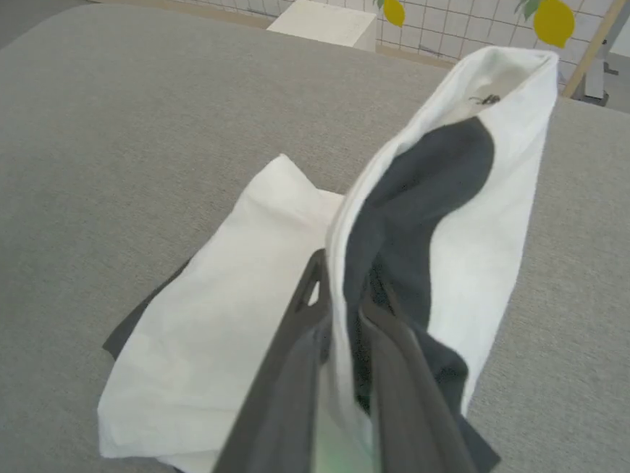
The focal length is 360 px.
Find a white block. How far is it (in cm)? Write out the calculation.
Position in the image: (315, 20)
Opposite edges: (281, 14), (376, 33)
Span in the image = sqrt((376 - 281)**2 + (33 - 14)**2) = 97 px
True span ~ 24.3 cm
Depth = focal length * true span / span in the image = 360 * 24.3 / 97 = 90.2 cm
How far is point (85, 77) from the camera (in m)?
0.40
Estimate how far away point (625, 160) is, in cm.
29.4
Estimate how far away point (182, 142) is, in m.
0.32
